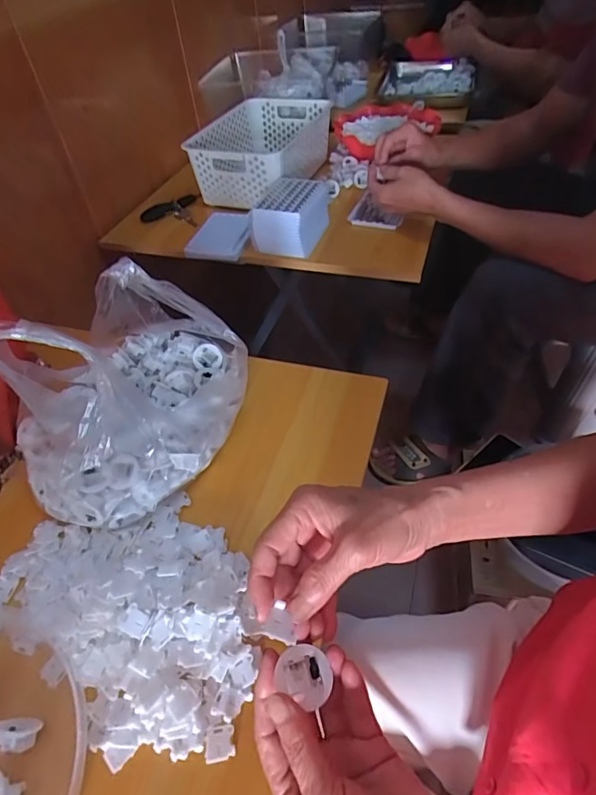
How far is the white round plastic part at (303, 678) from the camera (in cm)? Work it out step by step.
Opposite edges: (305, 643), (305, 711)
Actual size ~ 4.0 cm
Size in the image = 711 - 643 = 68 px
Focal length ~ 460 px
Distance = focal length * actual size / size in the image = 460 * 4.0 / 68 = 27.1 cm
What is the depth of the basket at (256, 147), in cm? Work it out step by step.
Opposite edges: (195, 178), (331, 107)
Actual size ~ 31.0 cm
Size in the image = sqrt((331 - 195)**2 + (178 - 107)**2) = 153 px
Distance = focal length * actual size / size in the image = 460 * 31.0 / 153 = 93.2 cm
